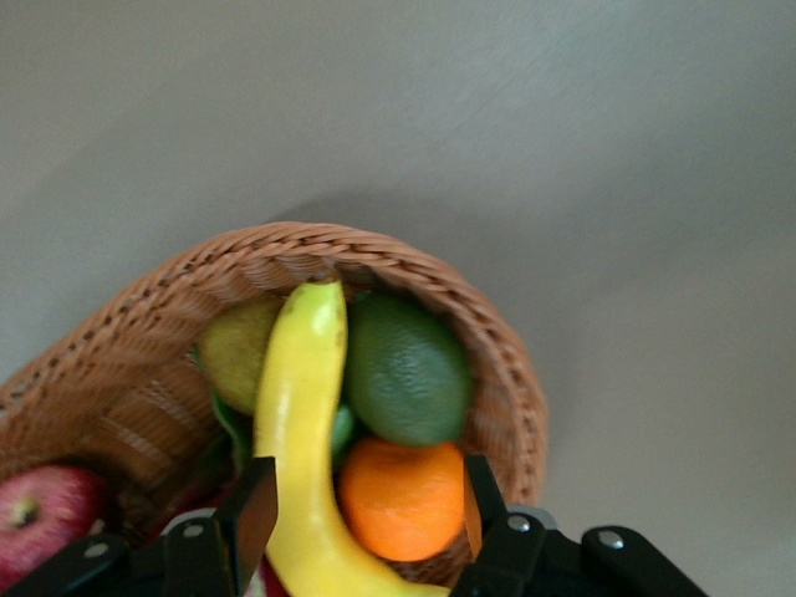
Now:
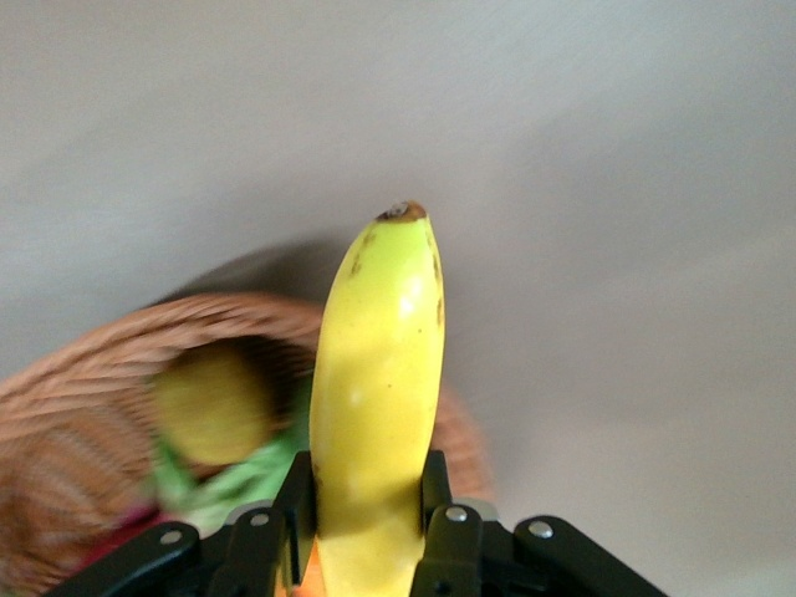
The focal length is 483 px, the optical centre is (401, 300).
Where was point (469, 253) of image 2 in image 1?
[497, 181]
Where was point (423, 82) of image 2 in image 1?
[432, 25]
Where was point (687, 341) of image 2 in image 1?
[727, 244]
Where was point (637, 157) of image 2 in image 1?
[642, 66]
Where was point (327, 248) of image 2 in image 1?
[362, 194]
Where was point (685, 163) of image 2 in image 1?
[690, 65]
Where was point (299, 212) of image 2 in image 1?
[331, 162]
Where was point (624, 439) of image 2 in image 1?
[685, 359]
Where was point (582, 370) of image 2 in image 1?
[628, 288]
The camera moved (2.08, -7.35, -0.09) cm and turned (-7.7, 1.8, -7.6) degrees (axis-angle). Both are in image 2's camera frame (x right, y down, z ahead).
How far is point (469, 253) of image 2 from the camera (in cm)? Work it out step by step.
Match in image 1: (497, 181)
Lens distortion: small
Without the rotation = (497, 181) rotated by (7.7, -1.8, 7.6) degrees = (505, 124)
Shift in y = 124 − 253 = -129 px
Pixels from centre = 124 − 300 = -176 px
Depth = (focal length × move down − pixels from centre × move ahead) / shift = (483 × (-7.35) − (-176) × (-0.09)) / (-129) = (-3550.05 − 15.84) / (-129) = -3565.89 / (-129) = 27.6 cm
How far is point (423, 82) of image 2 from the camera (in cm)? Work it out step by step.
Match in image 1: (432, 25)
Lens distortion: small
Without the rotation = (432, 25) rotated by (7.7, -1.8, 7.6) degrees = (463, -61)
Shift in y = -61 − 82 = -143 px
Pixels from centre = -61 − 300 = -361 px
Depth = (focal length × move down − pixels from centre × move ahead) / shift = (483 × (-7.35) − (-361) × (-0.09)) / (-143) = (-3550.05 − 32.49) / (-143) = -3582.54 / (-143) = 25.1 cm
